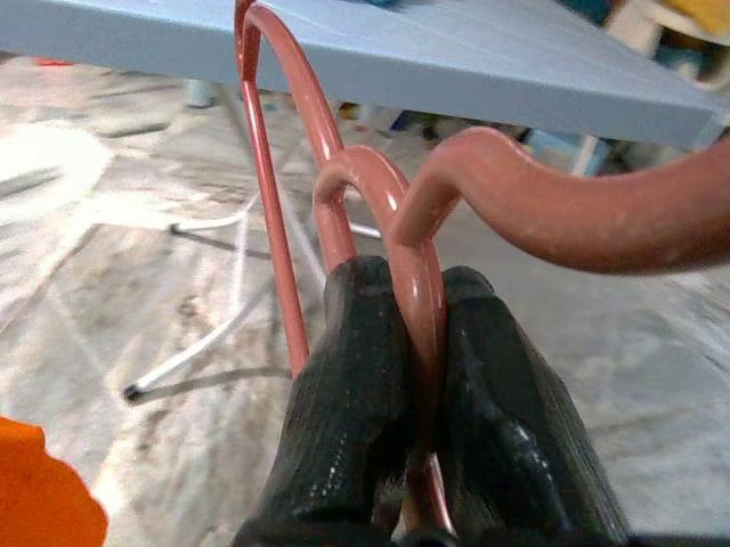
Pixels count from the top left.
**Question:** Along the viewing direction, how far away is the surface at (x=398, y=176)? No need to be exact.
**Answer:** The depth is 7 centimetres.

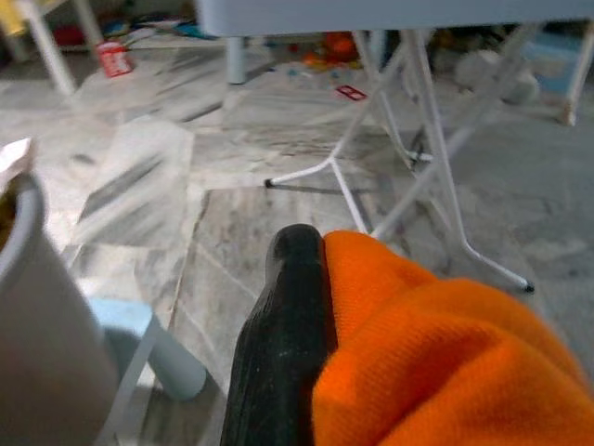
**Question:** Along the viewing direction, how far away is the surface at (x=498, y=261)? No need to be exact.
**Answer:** The depth is 99 centimetres.

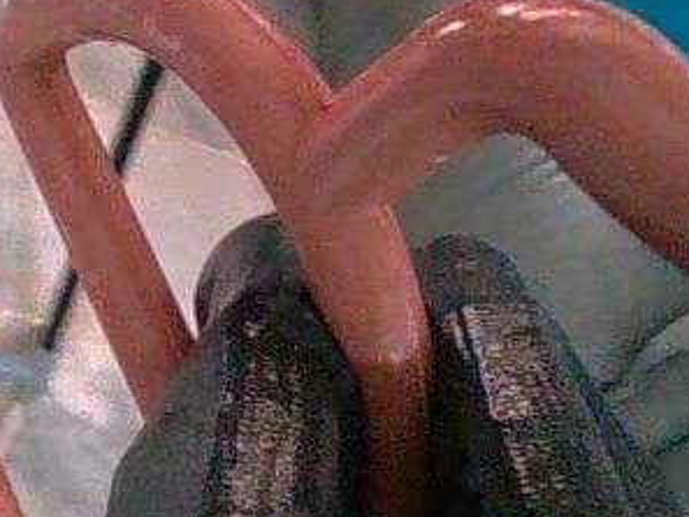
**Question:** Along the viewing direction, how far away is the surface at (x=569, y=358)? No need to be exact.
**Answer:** The depth is 7 centimetres.

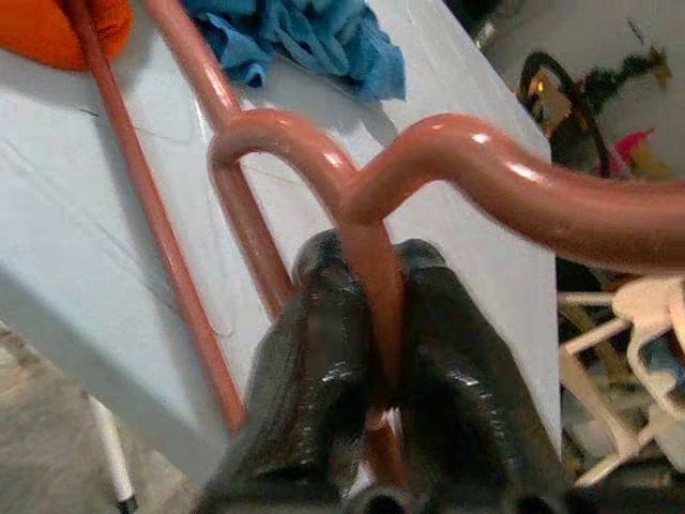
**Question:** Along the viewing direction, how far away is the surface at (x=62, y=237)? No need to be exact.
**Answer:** The depth is 14 centimetres.

